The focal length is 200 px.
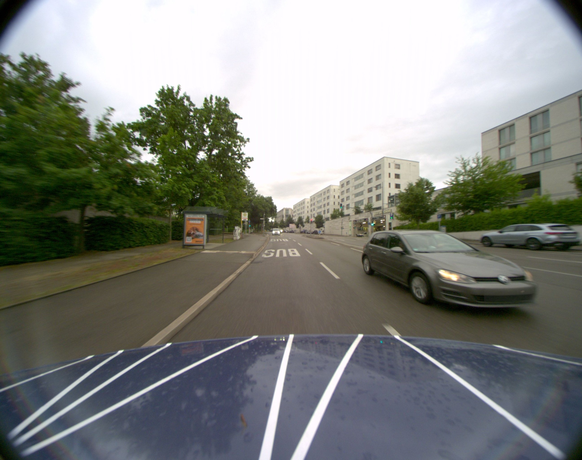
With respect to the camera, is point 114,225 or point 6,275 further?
point 114,225

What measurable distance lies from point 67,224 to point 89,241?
70.4 inches

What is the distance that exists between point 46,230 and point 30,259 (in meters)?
1.10

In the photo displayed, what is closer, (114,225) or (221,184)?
(114,225)

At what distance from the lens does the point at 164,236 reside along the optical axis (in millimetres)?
15290

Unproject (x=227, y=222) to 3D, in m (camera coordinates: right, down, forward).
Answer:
(-10.36, -1.65, 32.76)

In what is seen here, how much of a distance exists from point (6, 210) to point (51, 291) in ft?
20.0

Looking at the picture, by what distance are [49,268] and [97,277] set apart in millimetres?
2661

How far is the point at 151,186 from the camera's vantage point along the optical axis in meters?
10.5

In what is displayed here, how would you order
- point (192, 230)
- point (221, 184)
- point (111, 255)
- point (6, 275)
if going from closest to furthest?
1. point (6, 275)
2. point (111, 255)
3. point (192, 230)
4. point (221, 184)

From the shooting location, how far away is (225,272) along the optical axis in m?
7.69

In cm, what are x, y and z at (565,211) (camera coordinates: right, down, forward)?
(2136, -161, 1600)

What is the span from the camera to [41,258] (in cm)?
746

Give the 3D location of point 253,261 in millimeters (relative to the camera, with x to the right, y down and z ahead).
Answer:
(-1992, 1515, 10476)

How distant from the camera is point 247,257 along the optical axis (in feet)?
36.8

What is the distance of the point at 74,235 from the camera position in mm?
8610

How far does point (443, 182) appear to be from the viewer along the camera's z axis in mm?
26170

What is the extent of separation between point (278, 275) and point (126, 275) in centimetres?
498

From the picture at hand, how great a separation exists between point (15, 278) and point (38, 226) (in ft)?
7.17

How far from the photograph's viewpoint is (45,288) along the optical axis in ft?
17.0

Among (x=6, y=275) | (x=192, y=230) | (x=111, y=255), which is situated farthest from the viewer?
(x=192, y=230)

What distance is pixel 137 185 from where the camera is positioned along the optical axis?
10.1 m

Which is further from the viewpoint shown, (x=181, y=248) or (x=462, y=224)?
(x=462, y=224)
